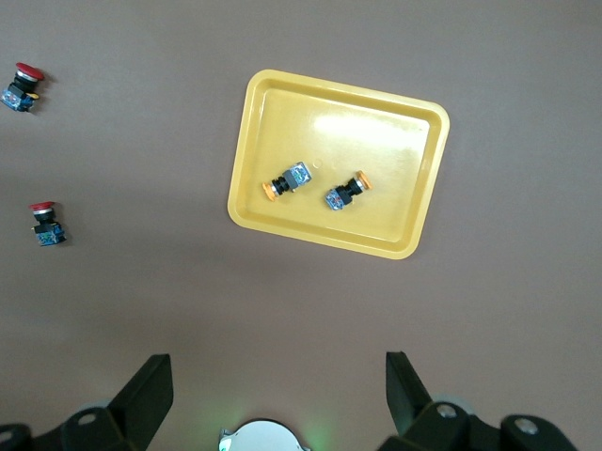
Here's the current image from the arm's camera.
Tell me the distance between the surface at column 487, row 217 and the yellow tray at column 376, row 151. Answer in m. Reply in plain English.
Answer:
Approximately 0.222 m.
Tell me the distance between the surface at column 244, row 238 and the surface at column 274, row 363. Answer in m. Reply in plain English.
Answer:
Approximately 0.252 m.
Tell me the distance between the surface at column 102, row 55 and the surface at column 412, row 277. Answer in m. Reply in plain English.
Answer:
Approximately 0.668 m.
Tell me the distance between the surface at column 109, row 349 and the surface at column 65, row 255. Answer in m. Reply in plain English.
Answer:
Approximately 0.208 m.
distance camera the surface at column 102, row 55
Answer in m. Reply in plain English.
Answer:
The surface at column 102, row 55 sits about 0.626 m away.
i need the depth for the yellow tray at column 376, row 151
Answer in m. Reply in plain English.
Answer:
Close to 0.619 m.
